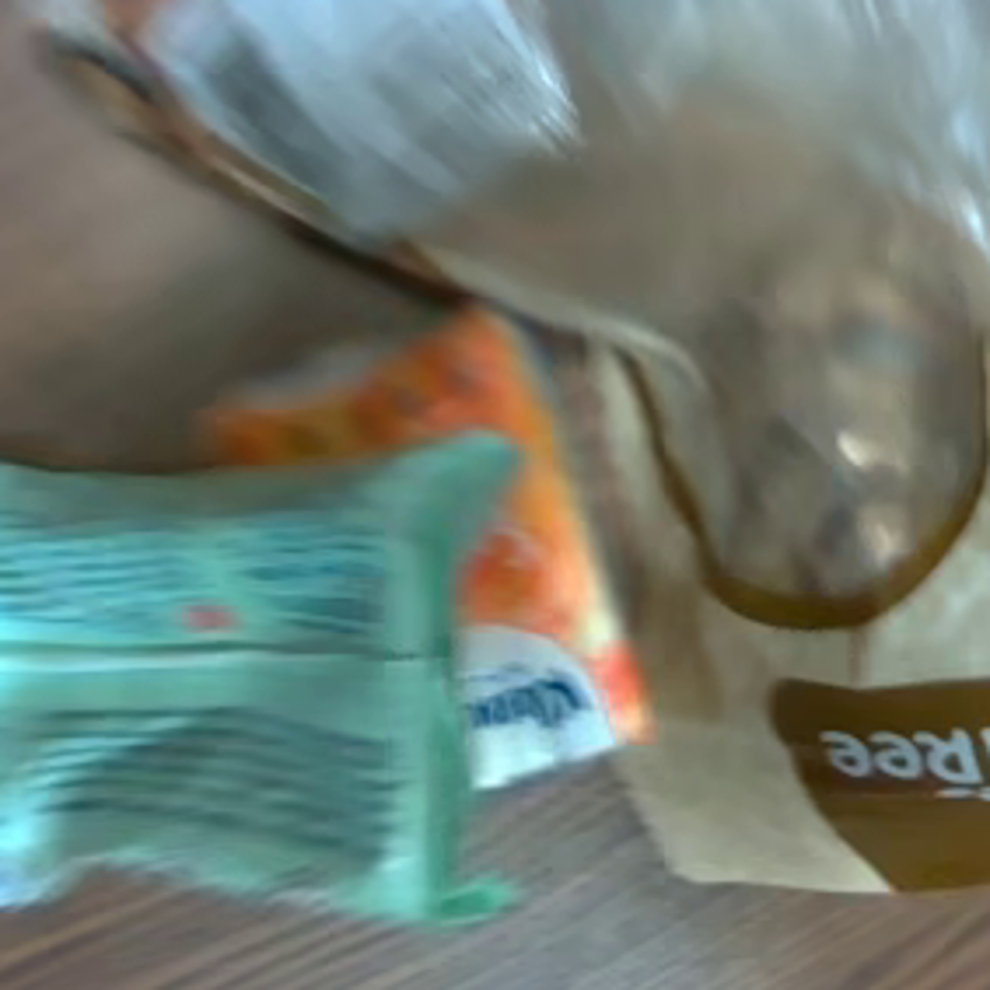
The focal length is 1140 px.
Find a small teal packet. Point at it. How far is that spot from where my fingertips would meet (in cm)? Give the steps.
Where the fingertips would meet: pixel (540, 892), depth ≈ 9.5 cm
Small teal packet: pixel (106, 669), depth ≈ 18.5 cm
Ahead = object depth − fingertip depth = 18.5 − 9.5 = 9.0 cm
Right of the fingertips ≈ -7.1 cm
Down from the fingertips ≈ -0.3 cm
Straight-line distance = √(ahead² + right² + down²) = √(9.0² + (-7.1)² + (-0.3)²) = 11.5 cm
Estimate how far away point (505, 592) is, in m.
0.18
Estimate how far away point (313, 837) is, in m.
0.18
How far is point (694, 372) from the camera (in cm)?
17.6
